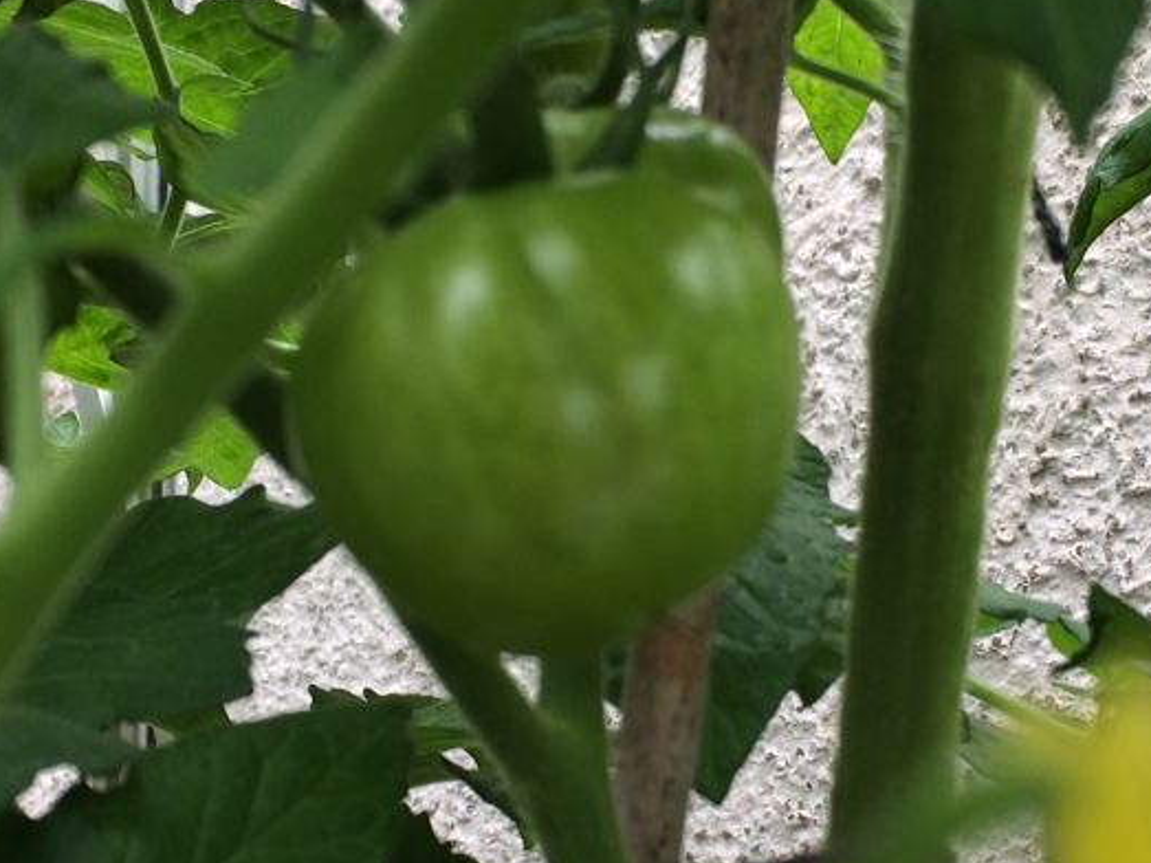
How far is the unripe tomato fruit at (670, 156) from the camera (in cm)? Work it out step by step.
Edge pixels: (545, 114), (777, 201)
Physical size: about 2.9 cm
Apparent size = sqrt((777 - 545)^2 + (201 - 114)^2) = 248 px
Focal length: about 1830 px
Distance = focal length * physical size / apparent size = 1830 * 2.9 / 248 = 21.4 cm
